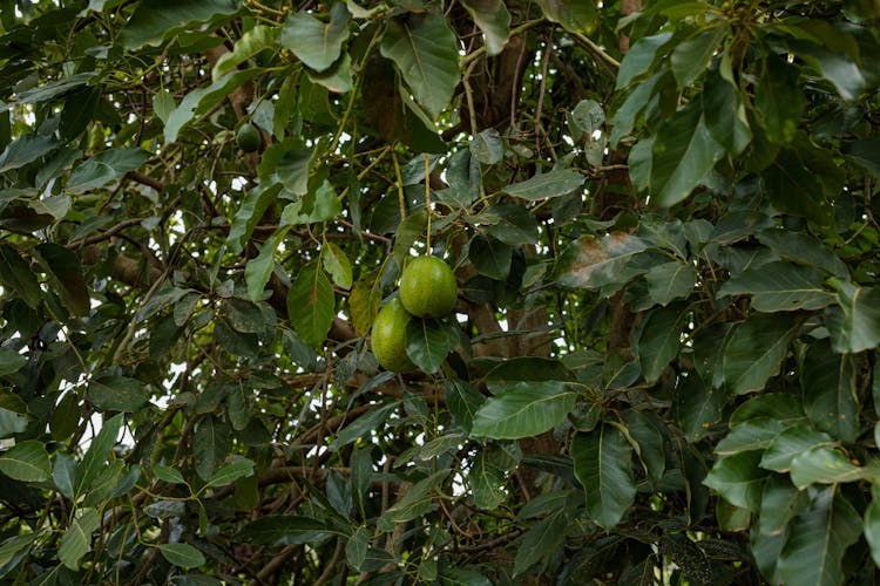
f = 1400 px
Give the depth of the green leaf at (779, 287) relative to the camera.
Maybe 1.85 m.
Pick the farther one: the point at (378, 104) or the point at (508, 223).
The point at (508, 223) is farther.
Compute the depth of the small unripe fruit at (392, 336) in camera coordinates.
The camera is 2.06 m from the small unripe fruit at (392, 336).
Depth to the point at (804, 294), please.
About 1.83 m.
